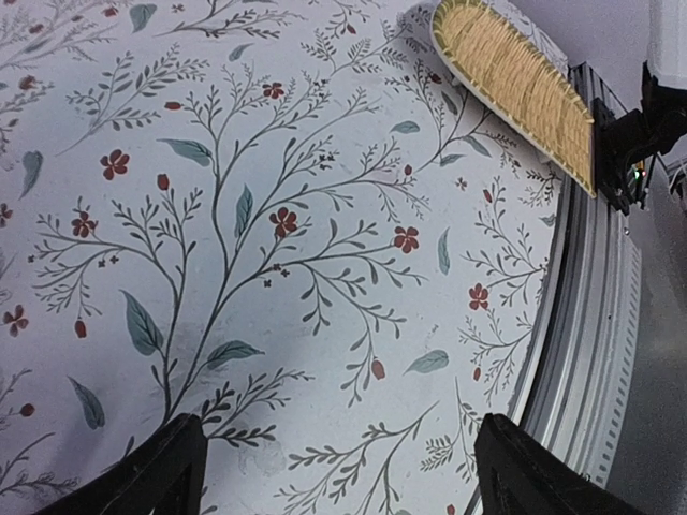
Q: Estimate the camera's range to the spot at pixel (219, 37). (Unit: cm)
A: About 21 cm
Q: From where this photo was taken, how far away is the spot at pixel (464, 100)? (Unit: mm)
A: About 279 mm
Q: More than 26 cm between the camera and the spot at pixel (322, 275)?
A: No
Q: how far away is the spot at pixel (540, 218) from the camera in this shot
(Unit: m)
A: About 0.27 m
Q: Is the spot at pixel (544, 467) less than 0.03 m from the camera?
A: No
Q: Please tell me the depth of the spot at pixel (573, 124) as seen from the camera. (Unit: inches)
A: About 12 in
